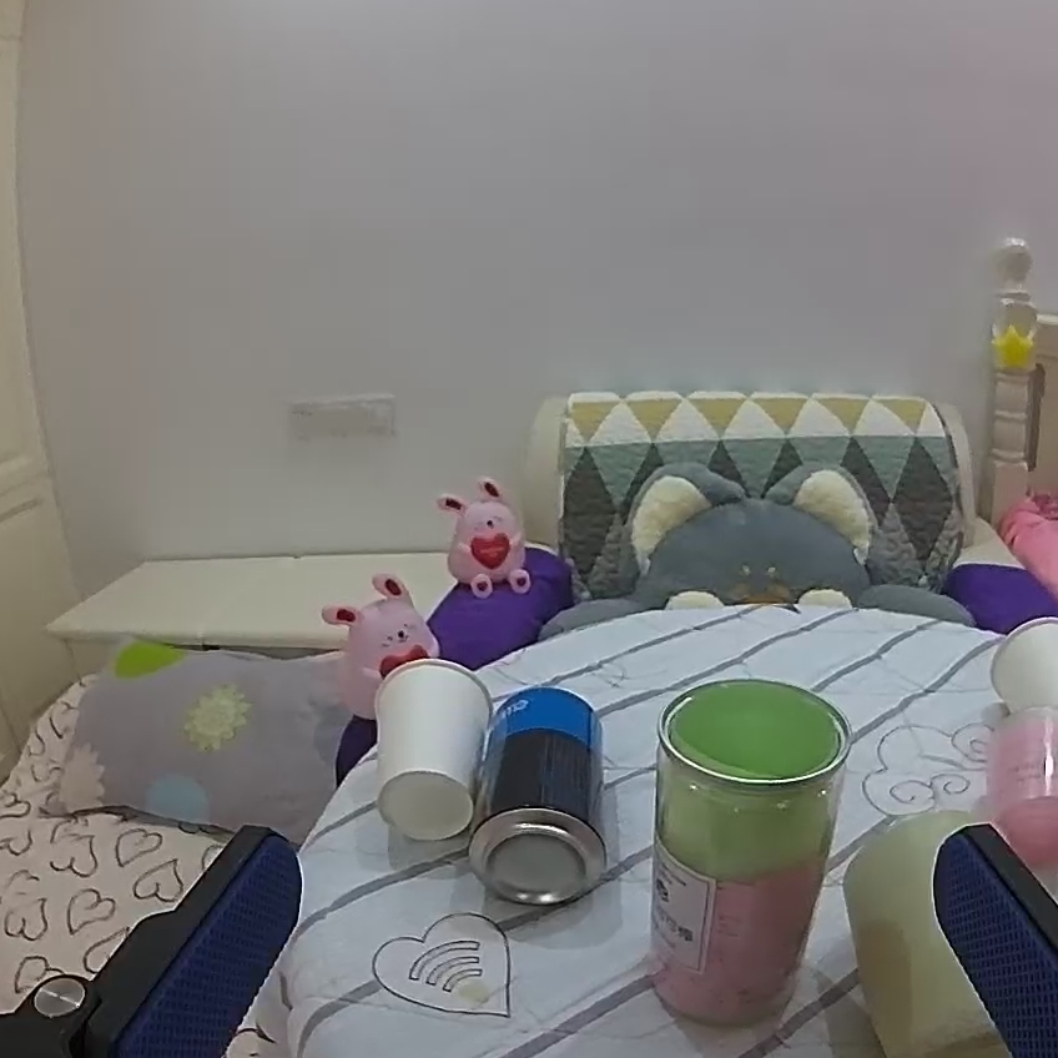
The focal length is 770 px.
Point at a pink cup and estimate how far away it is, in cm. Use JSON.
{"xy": [1048, 749], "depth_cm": 34.6}
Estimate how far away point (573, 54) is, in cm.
111.2
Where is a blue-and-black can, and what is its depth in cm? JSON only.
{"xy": [535, 850], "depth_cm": 34.0}
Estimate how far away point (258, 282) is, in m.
1.365
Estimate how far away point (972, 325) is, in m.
1.217
